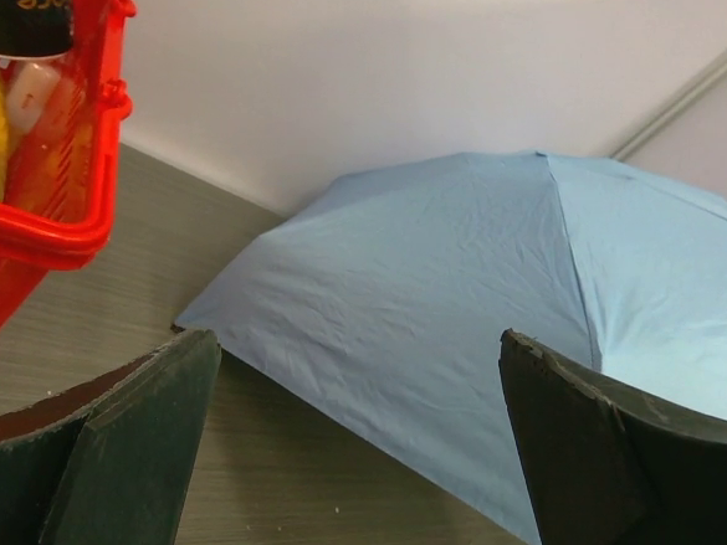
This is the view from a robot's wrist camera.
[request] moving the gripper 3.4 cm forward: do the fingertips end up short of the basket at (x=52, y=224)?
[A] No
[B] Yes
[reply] [B] Yes
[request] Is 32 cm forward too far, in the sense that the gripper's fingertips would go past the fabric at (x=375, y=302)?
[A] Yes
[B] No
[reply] [A] Yes
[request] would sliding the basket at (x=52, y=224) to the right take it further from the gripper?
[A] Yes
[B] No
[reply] [B] No
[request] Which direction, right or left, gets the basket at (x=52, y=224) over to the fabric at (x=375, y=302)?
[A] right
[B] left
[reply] [A] right
